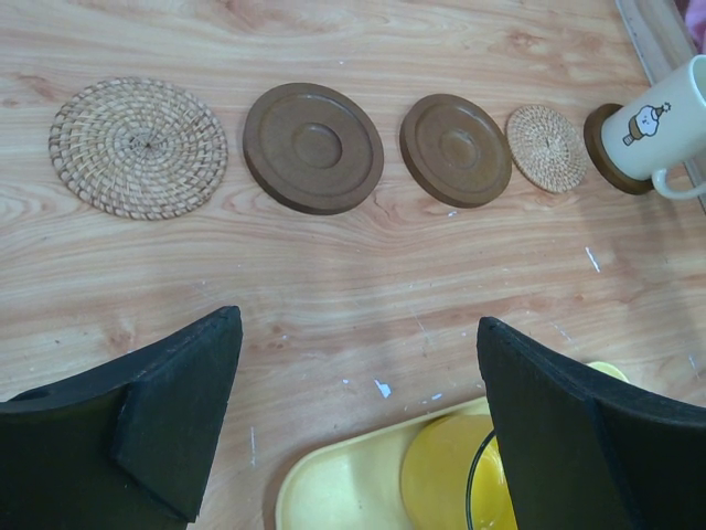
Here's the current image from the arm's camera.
* **fingers to the tan coaster at pixel <138, 148> forward along the tool axis:** 160 mm
* **the dark brown coaster at pixel <312, 146> forward distance from tips along the tool axis:** 201 mm
* **TCP lateral offset to the tan coaster at pixel <138, 148>:** Left: 151 mm
